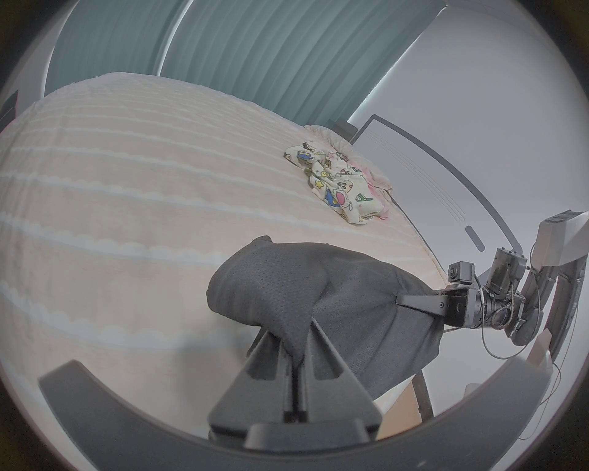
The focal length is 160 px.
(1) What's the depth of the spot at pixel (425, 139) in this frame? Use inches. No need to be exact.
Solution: The spot at pixel (425, 139) lies at roughly 31 in from the camera.
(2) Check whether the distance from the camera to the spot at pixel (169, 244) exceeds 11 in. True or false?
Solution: false
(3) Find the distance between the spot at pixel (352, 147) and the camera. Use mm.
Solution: The depth of the spot at pixel (352, 147) is 1102 mm.
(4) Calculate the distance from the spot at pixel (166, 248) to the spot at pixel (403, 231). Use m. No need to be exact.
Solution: distance from the spot at pixel (166, 248) to the spot at pixel (403, 231) is roughly 0.86 m
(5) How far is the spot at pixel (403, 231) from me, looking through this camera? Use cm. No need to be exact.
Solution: The distance between the lens and the spot at pixel (403, 231) is 68 cm.
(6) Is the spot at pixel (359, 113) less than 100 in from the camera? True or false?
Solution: true
